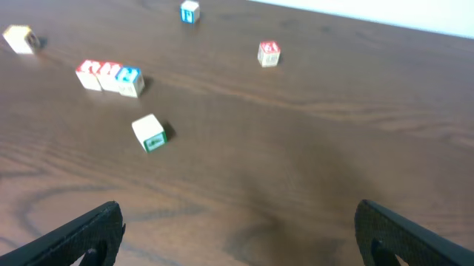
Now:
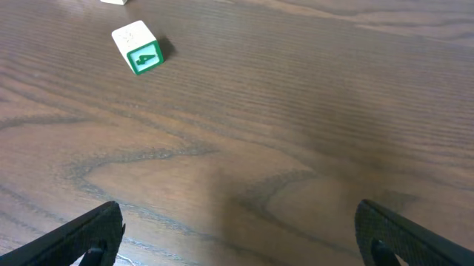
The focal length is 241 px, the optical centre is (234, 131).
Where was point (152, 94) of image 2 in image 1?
[159, 168]
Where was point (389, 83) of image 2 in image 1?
[328, 157]
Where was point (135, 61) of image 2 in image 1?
[148, 144]
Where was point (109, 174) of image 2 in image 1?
[128, 229]
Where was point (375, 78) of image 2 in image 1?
[319, 153]
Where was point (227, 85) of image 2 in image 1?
[214, 160]
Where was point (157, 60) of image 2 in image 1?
[163, 143]
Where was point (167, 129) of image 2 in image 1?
[170, 194]
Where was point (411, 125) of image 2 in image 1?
[343, 188]
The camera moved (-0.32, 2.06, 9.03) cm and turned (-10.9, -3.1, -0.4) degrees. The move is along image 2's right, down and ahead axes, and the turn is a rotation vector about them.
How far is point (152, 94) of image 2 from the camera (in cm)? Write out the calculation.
Match in image 1: (159, 168)
Lens distortion: small
Without the rotation = (159, 168) rotated by (10.9, 3.1, 0.4) degrees = (174, 121)
Disparity in y = 121 - 94 = 27 px
Pixels from centre = 121 - 131 = -10 px
Depth = (focal length · move down - pixels from centre · move ahead) / disparity = (241 · 2.06 - (-10) · 9.03) / 27 = (496.46 - (-90.3)) / 27 = 586.76 / 27 = 21.7 cm
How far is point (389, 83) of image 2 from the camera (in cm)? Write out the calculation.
Match in image 1: (328, 157)
Lens distortion: small
Without the rotation = (328, 157) rotated by (10.9, 3.1, 0.4) degrees = (343, 112)
Disparity in x = 343 - 389 = -46 px
Pixels from centre = 343 - 234 = 109 px
Depth = (focal length · move right - pixels from centre · move ahead) / disparity = (241 · (-0.32) - 109 · 9.03) / (-46) = (-77.12 - 984.27) / (-46) = -1061.39 / (-46) = 23.1 cm
